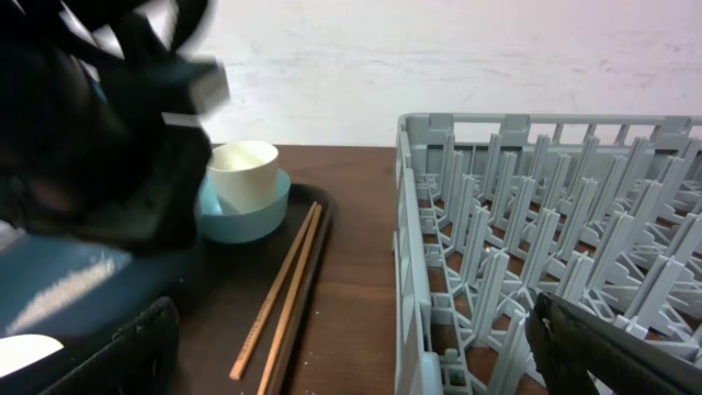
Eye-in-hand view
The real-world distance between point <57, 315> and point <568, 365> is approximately 37.7cm.
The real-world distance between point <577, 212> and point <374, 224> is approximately 20.3cm.
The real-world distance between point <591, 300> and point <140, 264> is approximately 41.5cm.
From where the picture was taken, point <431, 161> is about 47.9cm away.
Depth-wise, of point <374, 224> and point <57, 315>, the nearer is point <57, 315>.
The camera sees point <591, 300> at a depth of 28.8cm.
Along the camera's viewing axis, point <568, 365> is 8.3cm out.
